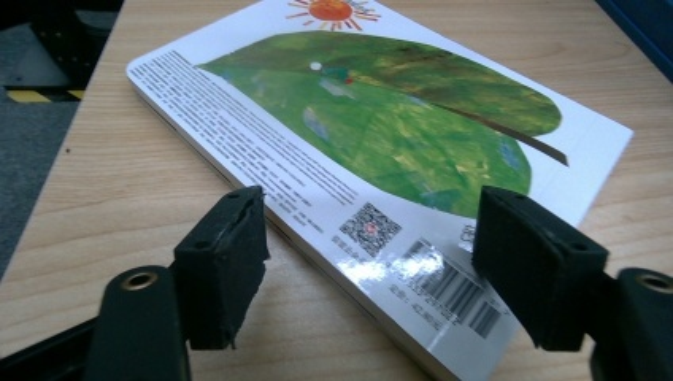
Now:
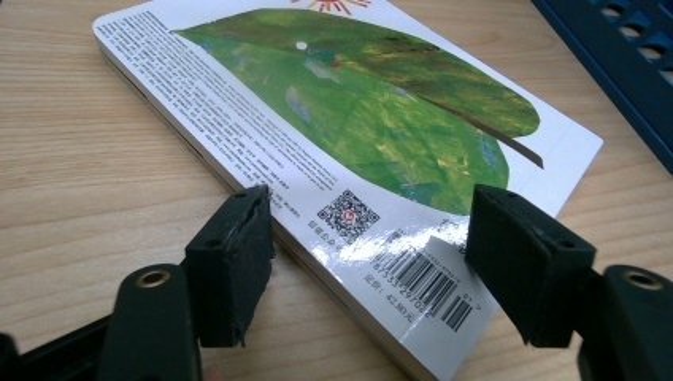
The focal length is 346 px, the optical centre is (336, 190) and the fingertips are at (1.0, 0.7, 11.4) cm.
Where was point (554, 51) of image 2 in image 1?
[629, 60]
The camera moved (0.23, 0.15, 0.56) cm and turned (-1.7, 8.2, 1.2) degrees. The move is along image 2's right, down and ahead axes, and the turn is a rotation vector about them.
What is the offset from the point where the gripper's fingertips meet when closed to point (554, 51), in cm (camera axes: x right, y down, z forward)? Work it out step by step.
Same point in image 1: (629, 60)
Lens distortion: small
Without the rotation = (629, 60) rotated by (1.7, -8.2, -1.2) degrees = (553, 57)
Shift in y = 57 - 51 = 6 px, too small to triangulate
Depth by eye ≈ 20.4 cm
Right of the camera ≈ 13.0 cm
Down from the camera ≈ -8.3 cm
Offset = (right, down, depth) - fingertips = (13.0, -8.3, 20.4) - (1.0, 0.7, 11.4) = (12.0, -9.0, 9.0) cm
Would closing now pinch that exact spot? no
